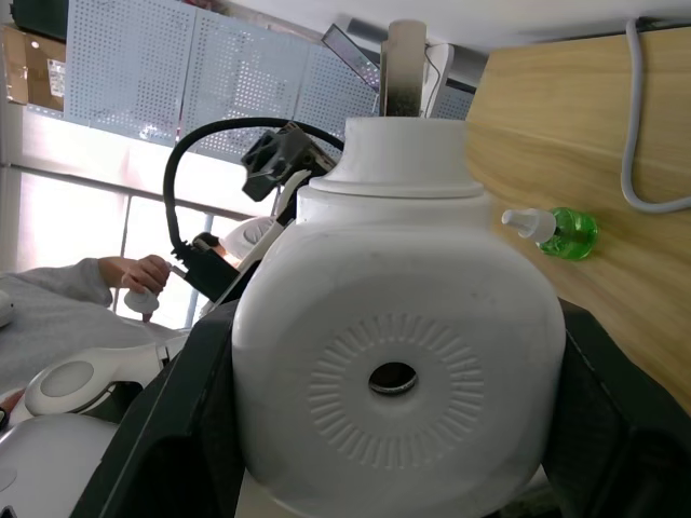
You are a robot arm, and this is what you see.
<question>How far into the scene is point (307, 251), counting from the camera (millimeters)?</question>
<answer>66 mm or so.</answer>
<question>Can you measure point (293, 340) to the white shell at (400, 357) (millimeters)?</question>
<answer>Around 18 mm, point to point.</answer>
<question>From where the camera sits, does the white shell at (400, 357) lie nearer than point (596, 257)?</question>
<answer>Yes</answer>
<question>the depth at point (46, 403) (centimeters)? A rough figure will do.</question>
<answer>About 29 cm.</answer>
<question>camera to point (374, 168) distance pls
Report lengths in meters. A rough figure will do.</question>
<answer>Somewhere near 0.07 m.</answer>
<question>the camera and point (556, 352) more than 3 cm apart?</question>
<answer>Yes</answer>
